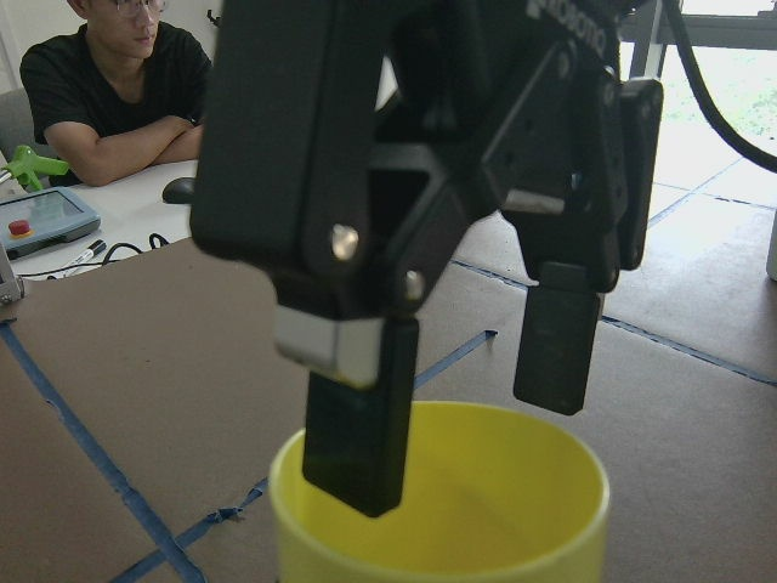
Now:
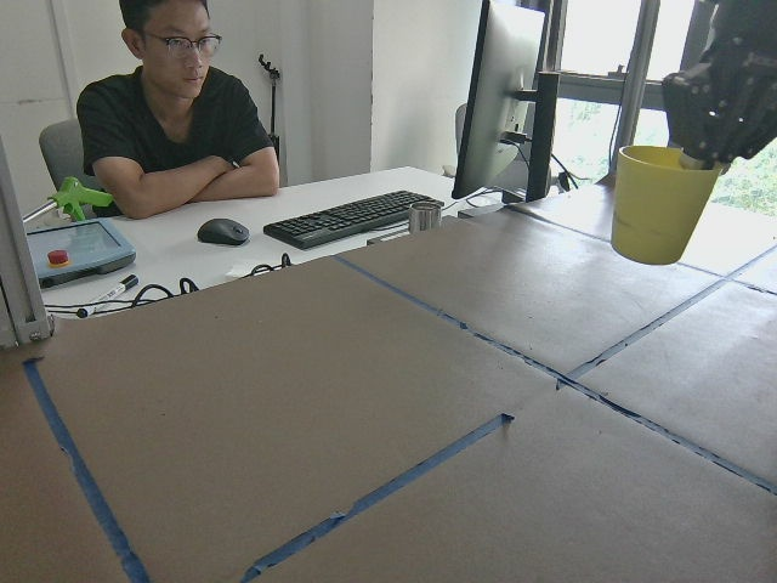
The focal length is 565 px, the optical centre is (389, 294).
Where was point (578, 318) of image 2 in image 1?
hidden
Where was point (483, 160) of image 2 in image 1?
hidden
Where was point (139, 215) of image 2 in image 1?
[98, 182]
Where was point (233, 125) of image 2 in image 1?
[187, 81]
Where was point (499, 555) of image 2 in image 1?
hidden
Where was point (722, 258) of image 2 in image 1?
[689, 173]
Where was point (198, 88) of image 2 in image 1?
[150, 46]
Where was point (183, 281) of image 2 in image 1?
[153, 236]
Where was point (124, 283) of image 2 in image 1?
[92, 248]
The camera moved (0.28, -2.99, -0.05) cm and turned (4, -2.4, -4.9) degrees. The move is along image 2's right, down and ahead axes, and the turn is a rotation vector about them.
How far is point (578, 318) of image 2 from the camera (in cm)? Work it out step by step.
In image 1: hidden, so can't triangulate
Depth ~ 67.1 cm
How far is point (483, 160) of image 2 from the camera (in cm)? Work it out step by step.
In image 1: hidden, so can't triangulate
Depth ~ 103.8 cm
